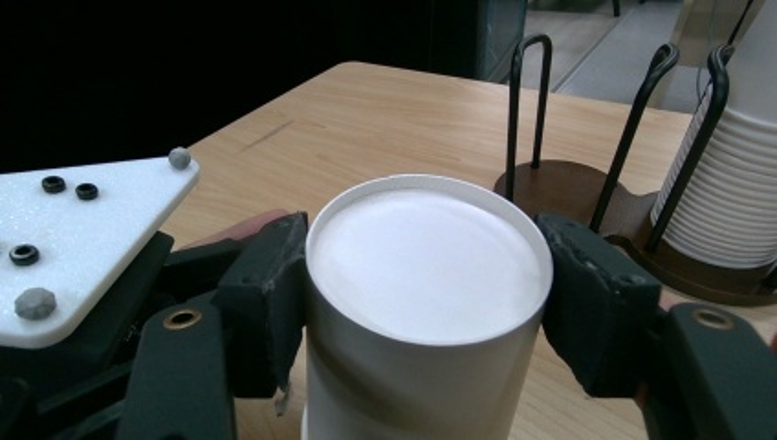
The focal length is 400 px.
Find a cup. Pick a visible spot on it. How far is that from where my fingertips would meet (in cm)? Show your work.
Where the fingertips would meet: at (419, 242), depth ≈ 11.2 cm
Cup: at (427, 253), depth ≈ 8.8 cm
Forward = object depth - fingertip depth = 8.8 - 11.2 = -2.4 cm
Right of the fingertips ≈ 0.0 cm
Down from the fingertips ≈ 0.1 cm
Straight-line distance = √(forward² + right² + down²) = √((-2.4)² + 0.0² + 0.1²) = 2.4 cm
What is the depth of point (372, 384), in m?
0.08
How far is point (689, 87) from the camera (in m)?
1.47
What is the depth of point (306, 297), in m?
0.08
